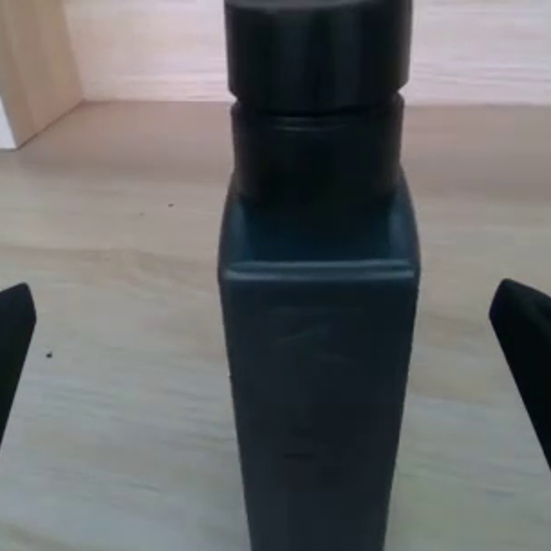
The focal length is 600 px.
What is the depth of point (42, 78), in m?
0.448
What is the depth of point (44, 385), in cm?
23.0
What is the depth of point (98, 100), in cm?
47.8
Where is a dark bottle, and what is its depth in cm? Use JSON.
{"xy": [320, 232], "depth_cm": 10.4}
